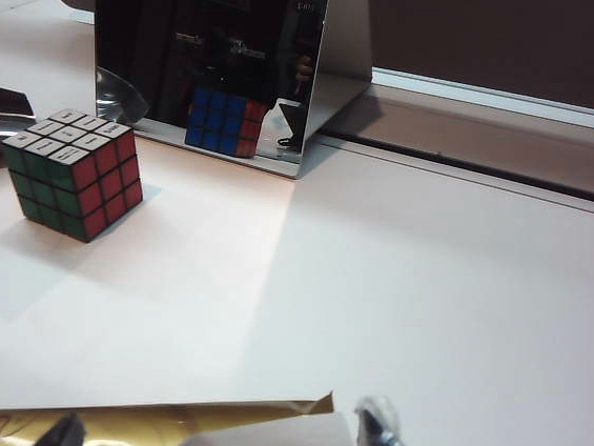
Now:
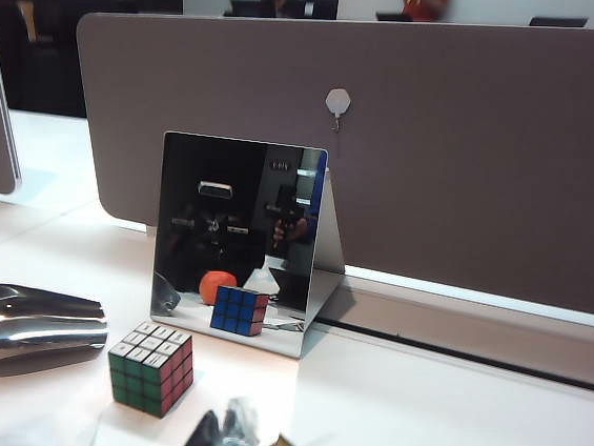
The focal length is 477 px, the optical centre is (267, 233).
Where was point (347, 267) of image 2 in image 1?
[375, 75]
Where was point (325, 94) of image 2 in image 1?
out of view
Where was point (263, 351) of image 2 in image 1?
[248, 168]
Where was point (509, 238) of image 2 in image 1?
out of view
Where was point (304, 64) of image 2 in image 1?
out of view
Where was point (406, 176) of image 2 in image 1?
out of view
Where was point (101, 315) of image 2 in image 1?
[28, 110]
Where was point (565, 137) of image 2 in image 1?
out of view
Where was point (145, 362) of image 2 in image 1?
[52, 157]
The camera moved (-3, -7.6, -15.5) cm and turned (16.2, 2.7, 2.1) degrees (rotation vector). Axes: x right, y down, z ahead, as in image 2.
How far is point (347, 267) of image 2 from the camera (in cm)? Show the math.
In image 1: (375, 75)
Lens distortion: small
With the camera's turn undone = (375, 75) rotated by (-16.2, -2.7, -2.1) degrees = (344, 213)
Parallax in y = 213 - 267 = -54 px
Pixels from centre = 213 - 233 = -20 px
Depth = (focal length * move down - pixels from centre * move ahead) / parallax = (477 * (-7.6) - (-20) * (-15.5)) / (-54) = (-3625.2 - 310) / (-54) = -3935.2 / (-54) = 72.9 cm
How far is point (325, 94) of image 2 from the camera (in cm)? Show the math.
In image 1: out of view, so can't triangulate
Depth ≈ 61.3 cm
